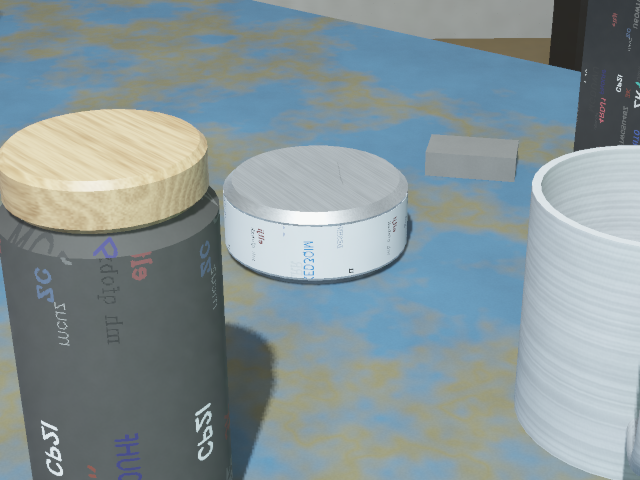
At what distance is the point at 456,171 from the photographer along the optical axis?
24.03 inches

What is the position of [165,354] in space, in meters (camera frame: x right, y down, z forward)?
(-0.043, 0.032, 0.317)

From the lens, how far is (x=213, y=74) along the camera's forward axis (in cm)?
77.1

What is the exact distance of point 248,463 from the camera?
393 millimetres

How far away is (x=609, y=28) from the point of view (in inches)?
18.20

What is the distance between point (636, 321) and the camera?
14.03 inches

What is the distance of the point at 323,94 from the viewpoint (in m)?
0.733

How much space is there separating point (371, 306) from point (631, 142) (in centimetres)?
12.7

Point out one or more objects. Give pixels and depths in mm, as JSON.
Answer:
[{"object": "block", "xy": [471, 158], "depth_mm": 605}]

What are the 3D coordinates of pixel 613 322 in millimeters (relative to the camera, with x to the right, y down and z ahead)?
(92, 26, 360)

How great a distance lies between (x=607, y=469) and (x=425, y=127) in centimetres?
33.1

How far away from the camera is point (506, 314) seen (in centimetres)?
48.3

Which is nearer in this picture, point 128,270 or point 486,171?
point 128,270

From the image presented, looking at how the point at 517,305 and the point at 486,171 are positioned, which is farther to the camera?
the point at 486,171

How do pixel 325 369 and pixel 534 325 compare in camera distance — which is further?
pixel 325 369

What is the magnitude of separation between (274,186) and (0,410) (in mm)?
161

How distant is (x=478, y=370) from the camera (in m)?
0.444

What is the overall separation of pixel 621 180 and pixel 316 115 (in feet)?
0.998
